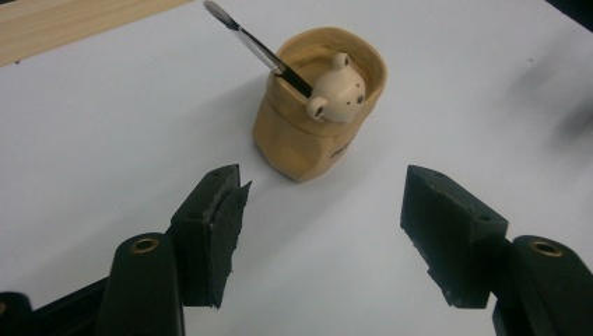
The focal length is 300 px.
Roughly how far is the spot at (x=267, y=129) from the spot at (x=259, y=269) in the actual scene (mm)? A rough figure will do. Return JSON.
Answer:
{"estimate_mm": 93}
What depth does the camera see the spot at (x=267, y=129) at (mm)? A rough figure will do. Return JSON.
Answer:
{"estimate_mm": 203}
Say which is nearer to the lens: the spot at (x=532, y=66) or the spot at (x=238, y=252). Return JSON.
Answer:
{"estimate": "spot at (x=238, y=252)"}
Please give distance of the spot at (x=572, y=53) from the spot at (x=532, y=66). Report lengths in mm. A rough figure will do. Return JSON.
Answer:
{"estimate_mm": 82}
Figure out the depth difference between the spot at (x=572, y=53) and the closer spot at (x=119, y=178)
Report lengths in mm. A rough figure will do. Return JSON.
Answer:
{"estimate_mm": 182}
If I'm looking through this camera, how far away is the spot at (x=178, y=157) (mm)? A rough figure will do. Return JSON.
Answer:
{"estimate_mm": 223}
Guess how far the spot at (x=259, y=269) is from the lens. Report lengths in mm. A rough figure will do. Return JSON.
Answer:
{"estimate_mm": 200}
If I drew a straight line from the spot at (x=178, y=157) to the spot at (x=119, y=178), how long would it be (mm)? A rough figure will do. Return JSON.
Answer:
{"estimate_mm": 41}
